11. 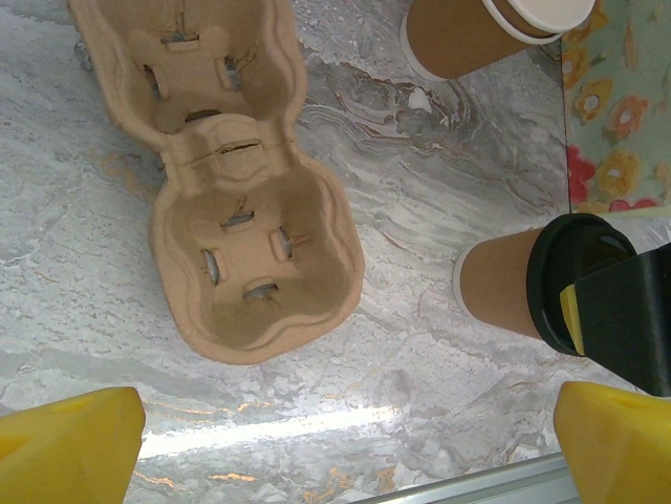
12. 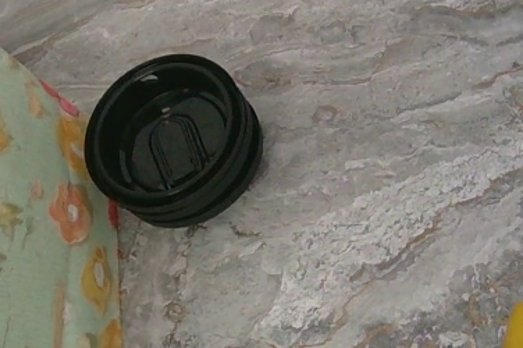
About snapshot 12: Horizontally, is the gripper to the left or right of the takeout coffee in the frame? Right.
